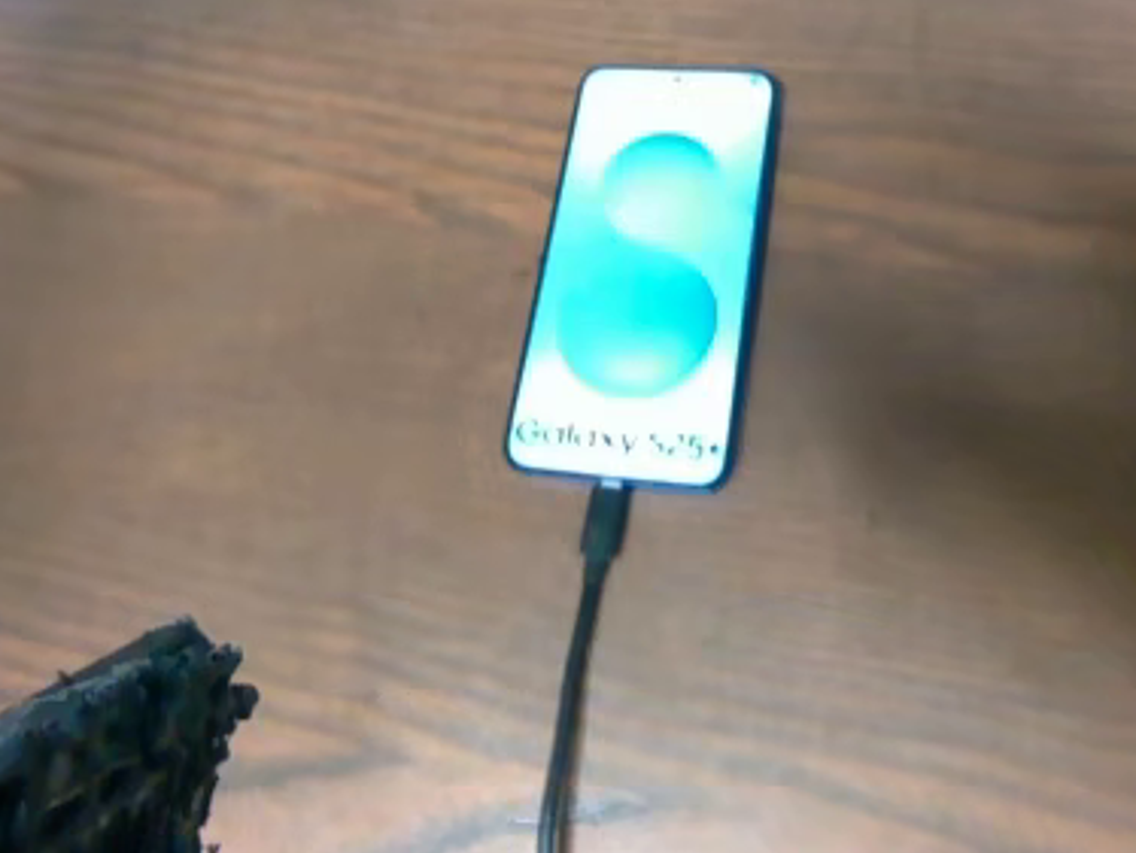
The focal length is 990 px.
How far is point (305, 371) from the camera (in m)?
0.35
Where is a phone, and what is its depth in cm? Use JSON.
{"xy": [651, 265], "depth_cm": 33.7}
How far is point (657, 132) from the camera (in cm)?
35.7
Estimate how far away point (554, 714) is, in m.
0.30
